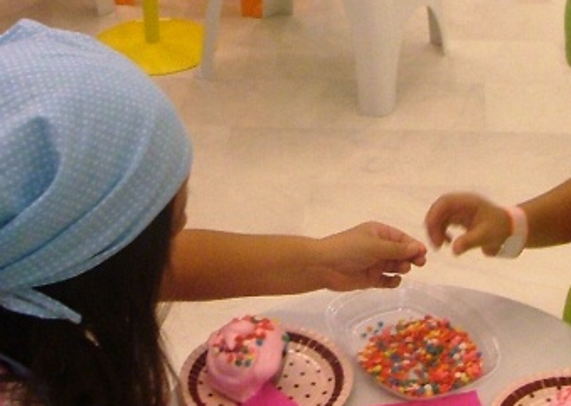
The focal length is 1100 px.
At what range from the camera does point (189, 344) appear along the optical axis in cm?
218

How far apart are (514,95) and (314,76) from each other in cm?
56

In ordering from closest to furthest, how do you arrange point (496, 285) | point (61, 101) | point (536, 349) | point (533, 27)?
point (61, 101) → point (536, 349) → point (496, 285) → point (533, 27)

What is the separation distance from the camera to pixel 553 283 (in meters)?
2.29

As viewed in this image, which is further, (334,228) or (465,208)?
(334,228)

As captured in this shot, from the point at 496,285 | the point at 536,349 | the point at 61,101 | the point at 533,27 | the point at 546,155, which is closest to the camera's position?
the point at 61,101

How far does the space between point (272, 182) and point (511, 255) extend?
135 cm

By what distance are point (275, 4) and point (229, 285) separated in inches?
91.7

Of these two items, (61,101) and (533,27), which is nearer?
(61,101)

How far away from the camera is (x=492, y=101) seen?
296 centimetres

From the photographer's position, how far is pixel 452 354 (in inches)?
47.3

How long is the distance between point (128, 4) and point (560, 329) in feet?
8.46

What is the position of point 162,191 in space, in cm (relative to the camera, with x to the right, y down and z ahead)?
(-9, -1, 86)

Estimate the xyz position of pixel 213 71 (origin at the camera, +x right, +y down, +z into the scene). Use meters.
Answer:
(-0.20, -0.37, 3.15)

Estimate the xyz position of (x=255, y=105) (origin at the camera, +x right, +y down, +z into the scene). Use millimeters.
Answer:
(-81, -264, 3006)

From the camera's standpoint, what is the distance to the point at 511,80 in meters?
3.06

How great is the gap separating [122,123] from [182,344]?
1.41m

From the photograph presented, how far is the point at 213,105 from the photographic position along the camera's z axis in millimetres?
3010

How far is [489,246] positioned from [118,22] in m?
2.33

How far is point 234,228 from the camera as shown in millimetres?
2519

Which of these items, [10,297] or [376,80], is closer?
[10,297]

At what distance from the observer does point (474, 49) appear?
323 centimetres

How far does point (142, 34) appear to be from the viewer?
3.36 m
